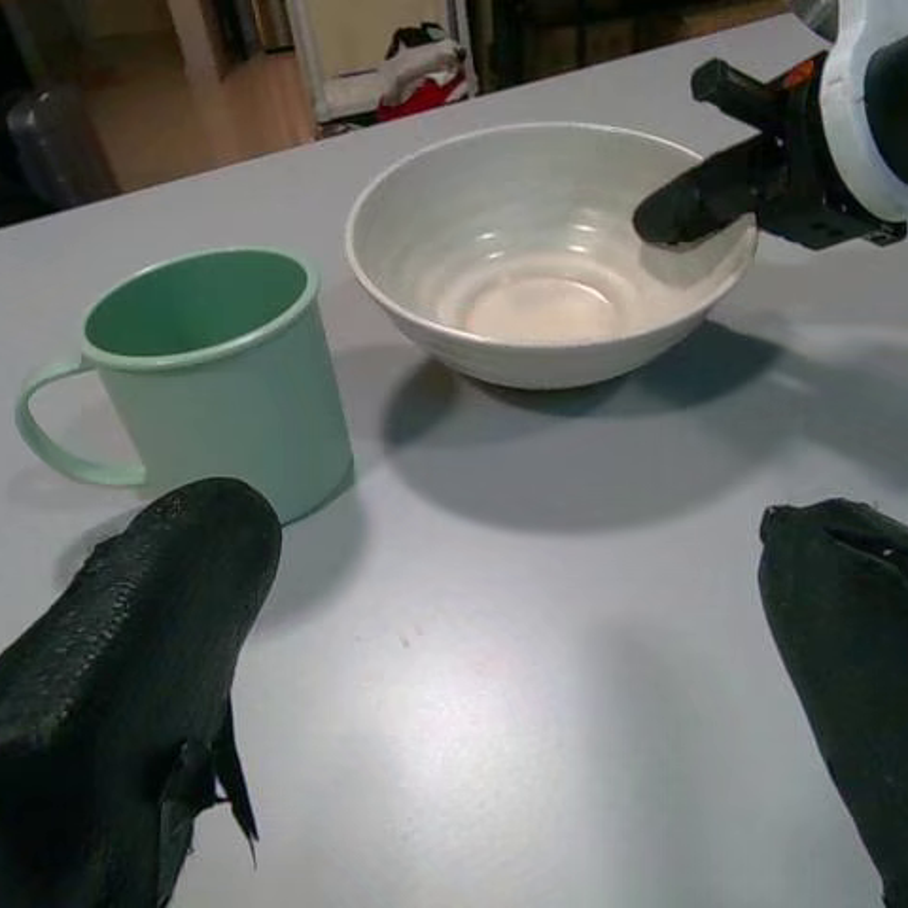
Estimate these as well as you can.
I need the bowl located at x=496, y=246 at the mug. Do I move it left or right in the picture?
left
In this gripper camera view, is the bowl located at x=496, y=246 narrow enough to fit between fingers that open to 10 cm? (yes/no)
no
